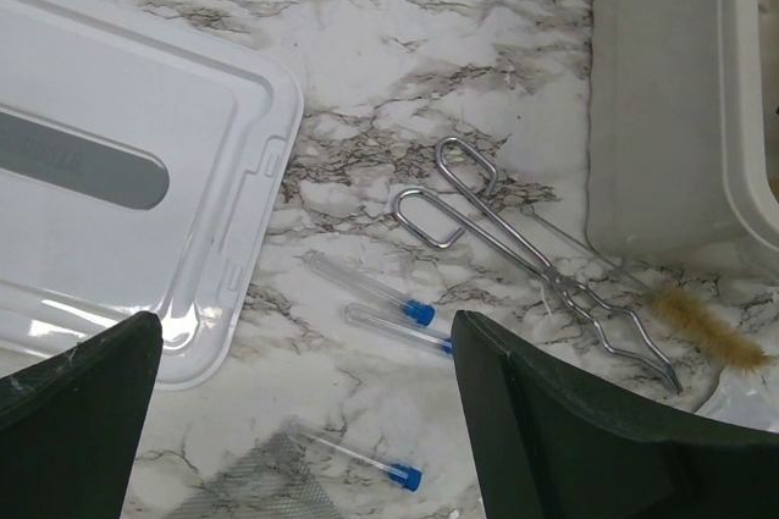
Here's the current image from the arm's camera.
[request] Which side of the frame must the lid at (54, 134) be shifted toward so it is in line with the gripper? Answer in JSON.
[reply] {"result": "right"}
[request] What horizontal direction, left or right, takes the small brush at (680, 310) to the lid at (54, 134) in this picture? Answer in JSON.
[reply] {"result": "left"}
[request] In image coordinates, must the lid at (54, 134) move up or down to reach the small brush at (680, 310)? Answer in JSON.
[reply] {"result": "down"}
[request] Moving forward 0.3 m, would the gripper's fingertips stop short of the small brush at (680, 310)? Answer in JSON.
[reply] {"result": false}
